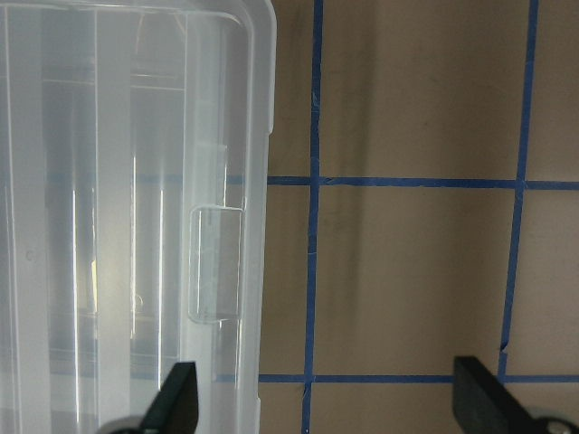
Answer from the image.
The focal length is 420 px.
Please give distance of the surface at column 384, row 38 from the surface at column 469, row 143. 0.150 meters
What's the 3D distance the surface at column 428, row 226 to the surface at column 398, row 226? 0.035 meters
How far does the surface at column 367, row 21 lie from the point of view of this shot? 0.451 meters
